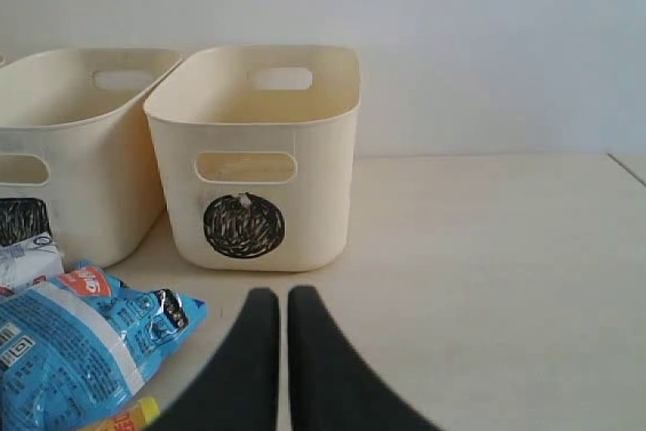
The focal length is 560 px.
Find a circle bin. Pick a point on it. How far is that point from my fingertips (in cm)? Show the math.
Where the fingertips would meet: pixel (283, 324), depth ≈ 12.0 cm
Circle bin: pixel (258, 215), depth ≈ 45.4 cm
Ahead = object depth − fingertip depth = 45.4 − 12.0 = 33.4 cm
Right of the fingertips ≈ -2.2 cm
Down from the fingertips ≈ 0.1 cm
Total distance = √(ahead² + right² + down²) = √(33.4² + (-2.2)² + 0.1²) = 33.5 cm
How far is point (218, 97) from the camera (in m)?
0.632
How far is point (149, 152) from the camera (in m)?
0.518
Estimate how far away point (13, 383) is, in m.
0.328
